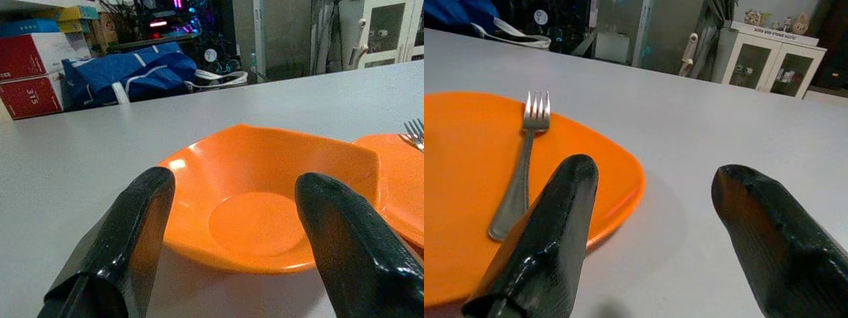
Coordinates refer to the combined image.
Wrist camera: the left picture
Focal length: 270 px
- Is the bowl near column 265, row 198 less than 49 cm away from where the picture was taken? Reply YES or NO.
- YES.
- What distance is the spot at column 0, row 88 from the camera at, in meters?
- Close to 0.738 m.
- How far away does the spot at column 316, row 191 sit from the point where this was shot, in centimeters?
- Maybe 8.7 cm.
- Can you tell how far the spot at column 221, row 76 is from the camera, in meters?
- About 0.836 m from the camera.
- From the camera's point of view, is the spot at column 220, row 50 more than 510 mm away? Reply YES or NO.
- YES.
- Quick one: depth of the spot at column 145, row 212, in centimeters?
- Approximately 7.0 cm.
